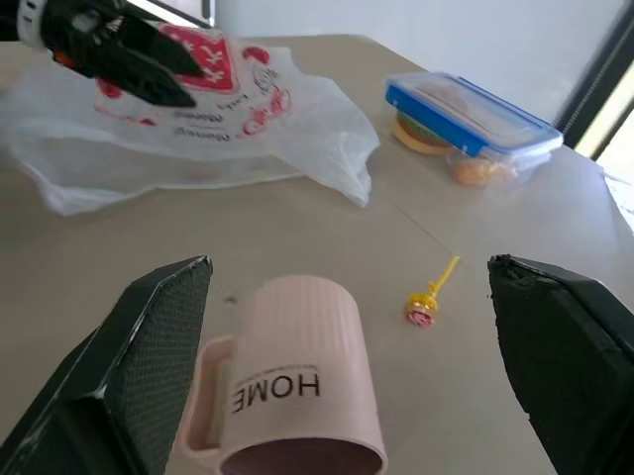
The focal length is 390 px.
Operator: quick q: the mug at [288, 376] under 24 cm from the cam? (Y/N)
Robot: Y
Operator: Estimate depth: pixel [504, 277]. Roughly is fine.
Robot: 9 cm
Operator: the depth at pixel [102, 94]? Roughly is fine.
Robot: 36 cm
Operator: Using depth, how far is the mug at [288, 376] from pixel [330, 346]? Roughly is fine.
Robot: 3 cm
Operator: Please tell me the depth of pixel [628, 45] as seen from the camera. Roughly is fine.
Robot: 70 cm
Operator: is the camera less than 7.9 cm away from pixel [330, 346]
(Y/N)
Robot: N
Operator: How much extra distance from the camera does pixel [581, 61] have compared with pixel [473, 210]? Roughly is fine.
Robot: 31 cm
